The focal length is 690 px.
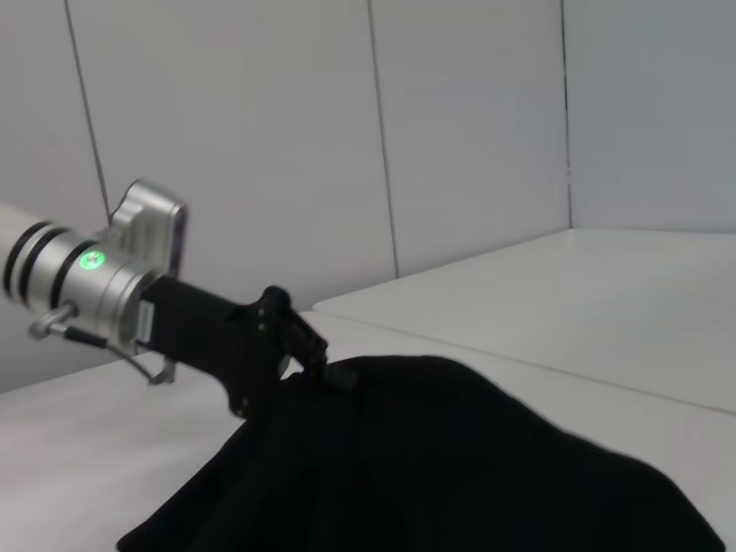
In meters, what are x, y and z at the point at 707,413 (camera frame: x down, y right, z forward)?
(0.096, 0.234, 0.495)

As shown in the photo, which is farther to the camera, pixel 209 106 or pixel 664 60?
pixel 664 60

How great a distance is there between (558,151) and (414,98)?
330mm

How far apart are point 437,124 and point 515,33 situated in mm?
214

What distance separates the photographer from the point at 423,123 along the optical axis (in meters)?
1.06

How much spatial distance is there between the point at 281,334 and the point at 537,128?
0.88 metres

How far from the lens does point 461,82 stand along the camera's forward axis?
108.9 cm

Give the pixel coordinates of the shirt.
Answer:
(437, 461)

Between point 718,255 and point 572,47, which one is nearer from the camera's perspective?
point 718,255

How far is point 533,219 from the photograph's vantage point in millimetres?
1225

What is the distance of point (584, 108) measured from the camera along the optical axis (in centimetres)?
120.8

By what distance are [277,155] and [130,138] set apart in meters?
0.19

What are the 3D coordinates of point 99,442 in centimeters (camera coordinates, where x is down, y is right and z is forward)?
(13.5, -22.7, 57.8)

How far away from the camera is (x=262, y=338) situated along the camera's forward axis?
42.5cm

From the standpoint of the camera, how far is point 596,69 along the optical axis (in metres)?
1.17

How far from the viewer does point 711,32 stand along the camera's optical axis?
1014 mm

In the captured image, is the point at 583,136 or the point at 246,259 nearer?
the point at 246,259

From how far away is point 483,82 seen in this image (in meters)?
1.11
